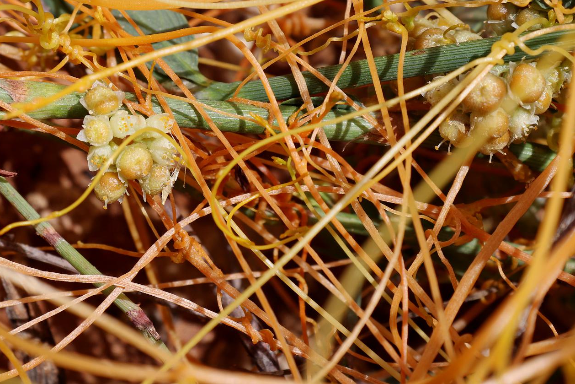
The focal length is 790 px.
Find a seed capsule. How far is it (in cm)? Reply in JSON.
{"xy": [485, 94], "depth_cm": 5.0}
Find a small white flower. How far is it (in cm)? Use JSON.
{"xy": [102, 100], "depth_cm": 5.1}
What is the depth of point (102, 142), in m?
0.05
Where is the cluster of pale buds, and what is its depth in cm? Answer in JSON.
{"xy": [135, 155], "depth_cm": 5.1}
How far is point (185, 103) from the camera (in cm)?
5.7
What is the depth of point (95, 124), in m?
0.05
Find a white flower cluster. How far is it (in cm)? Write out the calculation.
Position in the image: (496, 89)
Edge pixels: (425, 18), (534, 129)
Span in pixels = sqrt((534 - 425)^2 + (129 - 18)^2) = 156 px
Real span: about 1.0 cm
Distance = focal length * real span / span in pixels = 790 * 1.0 / 156 = 5.1 cm
